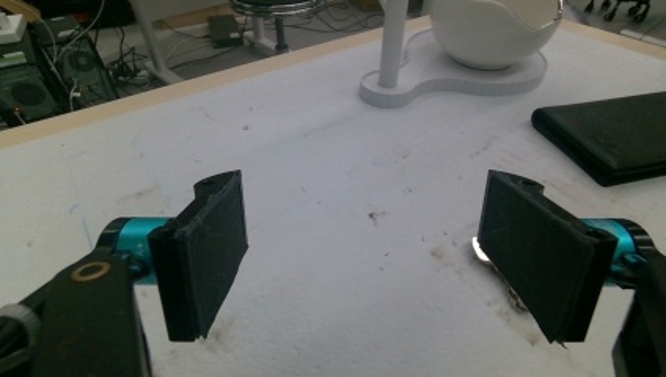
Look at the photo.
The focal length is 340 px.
farther target (the point at x=192, y=140, the point at x=492, y=209): The point at x=192, y=140.
farther from viewpoint the point at x=187, y=327 vs the point at x=269, y=93: The point at x=269, y=93.
the point at x=18, y=115 camera distance: 44 inches.
viewer distance to the point at x=570, y=248: 3 inches.
the point at x=129, y=193 camera distance: 10 inches.
